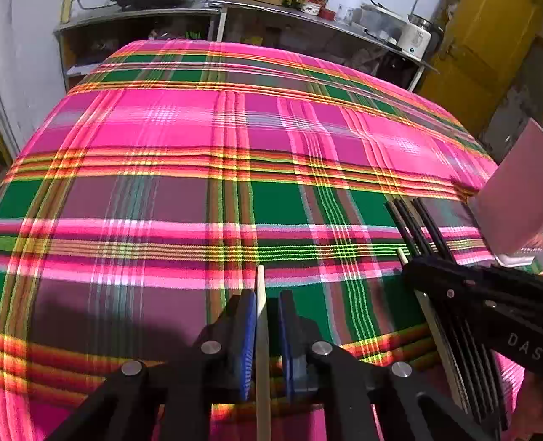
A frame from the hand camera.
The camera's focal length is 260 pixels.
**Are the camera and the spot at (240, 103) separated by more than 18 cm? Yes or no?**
Yes.

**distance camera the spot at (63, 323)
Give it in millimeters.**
90 mm.

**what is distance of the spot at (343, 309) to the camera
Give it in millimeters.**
135 mm.

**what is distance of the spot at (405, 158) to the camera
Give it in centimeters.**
25.4 cm.

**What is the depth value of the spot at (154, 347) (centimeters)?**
10.0 cm.

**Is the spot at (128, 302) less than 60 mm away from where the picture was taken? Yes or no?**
No.

